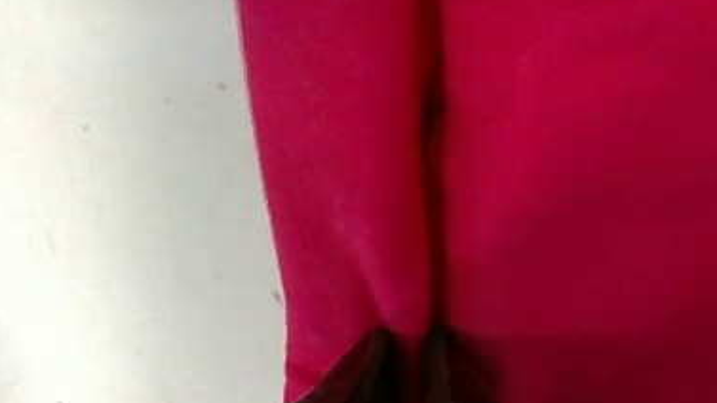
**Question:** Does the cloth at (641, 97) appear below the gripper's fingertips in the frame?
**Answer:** No.

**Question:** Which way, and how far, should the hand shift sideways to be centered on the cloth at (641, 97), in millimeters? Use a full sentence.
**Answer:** To be in line with the cloth at (641, 97), the fingertips should slide 35 mm to the right.

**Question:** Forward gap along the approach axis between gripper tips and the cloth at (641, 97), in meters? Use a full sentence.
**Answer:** The forward offset of the cloth at (641, 97) from the gripper's fingertips along the gripper's axis is 0.006 m.

